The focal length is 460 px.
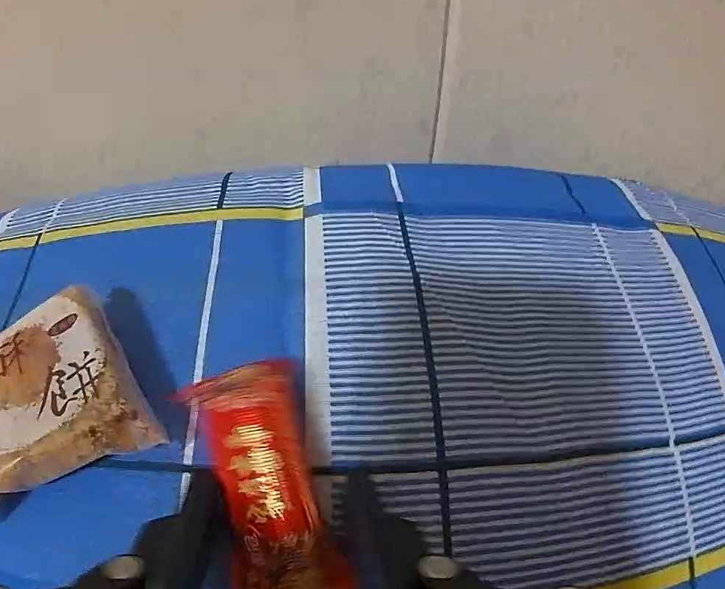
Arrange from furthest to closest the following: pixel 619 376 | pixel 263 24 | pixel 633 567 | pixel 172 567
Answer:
pixel 263 24 → pixel 619 376 → pixel 633 567 → pixel 172 567

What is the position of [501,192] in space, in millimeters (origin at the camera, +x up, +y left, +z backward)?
(50, -67, -206)

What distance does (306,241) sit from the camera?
0.179m

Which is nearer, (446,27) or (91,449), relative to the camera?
(91,449)

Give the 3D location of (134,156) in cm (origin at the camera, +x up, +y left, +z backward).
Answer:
(8.4, 12.7, -23.1)

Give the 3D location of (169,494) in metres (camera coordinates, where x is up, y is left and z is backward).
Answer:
(-0.058, 0.056, -0.115)

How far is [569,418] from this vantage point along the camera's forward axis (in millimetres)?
137

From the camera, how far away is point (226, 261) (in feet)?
0.564

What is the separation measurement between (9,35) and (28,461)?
0.699 feet

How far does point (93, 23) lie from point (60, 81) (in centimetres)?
3.9

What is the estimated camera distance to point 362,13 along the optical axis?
0.191 metres

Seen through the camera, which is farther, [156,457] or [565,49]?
[565,49]

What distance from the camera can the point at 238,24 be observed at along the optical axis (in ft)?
0.610

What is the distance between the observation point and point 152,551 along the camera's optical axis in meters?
0.070

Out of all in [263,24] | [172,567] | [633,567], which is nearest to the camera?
[172,567]

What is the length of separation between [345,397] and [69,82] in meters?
0.214

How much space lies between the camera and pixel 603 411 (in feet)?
0.457

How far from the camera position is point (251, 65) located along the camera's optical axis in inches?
8.05

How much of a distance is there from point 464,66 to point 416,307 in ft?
0.471

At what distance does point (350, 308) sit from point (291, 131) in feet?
0.420

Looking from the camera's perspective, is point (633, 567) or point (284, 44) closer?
point (633, 567)

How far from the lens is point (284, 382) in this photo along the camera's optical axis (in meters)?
0.128

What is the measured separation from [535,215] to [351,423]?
13.0 cm
